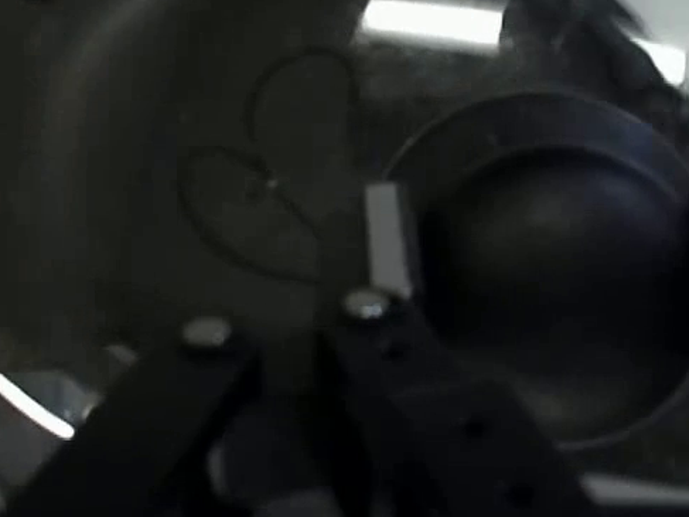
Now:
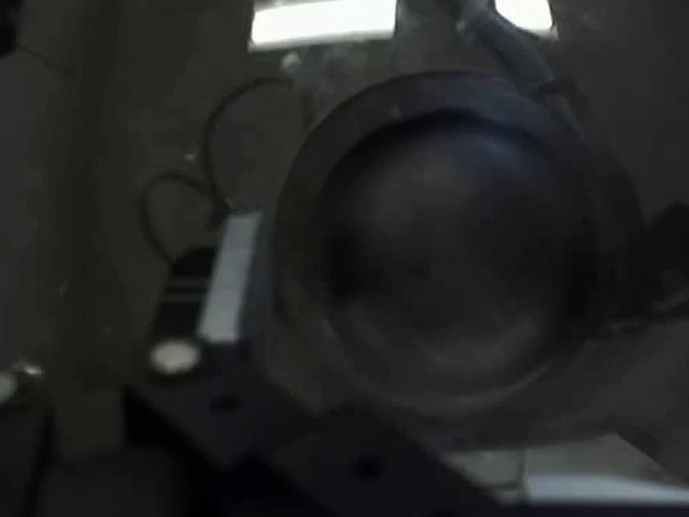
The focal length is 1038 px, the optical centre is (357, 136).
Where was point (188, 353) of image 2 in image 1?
on the gripper
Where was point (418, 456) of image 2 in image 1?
on the gripper
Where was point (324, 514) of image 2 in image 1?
on the gripper
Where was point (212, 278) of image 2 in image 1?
on the gripper
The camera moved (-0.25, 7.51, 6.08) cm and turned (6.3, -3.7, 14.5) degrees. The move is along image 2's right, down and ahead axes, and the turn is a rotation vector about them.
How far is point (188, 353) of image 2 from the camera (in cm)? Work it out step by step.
Match in image 1: it moves with the camera, so can't triangulate
Depth by eye: about 11.4 cm
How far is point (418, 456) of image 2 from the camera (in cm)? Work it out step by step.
Match in image 1: it moves with the camera, so can't triangulate
Depth by eye: about 9.3 cm
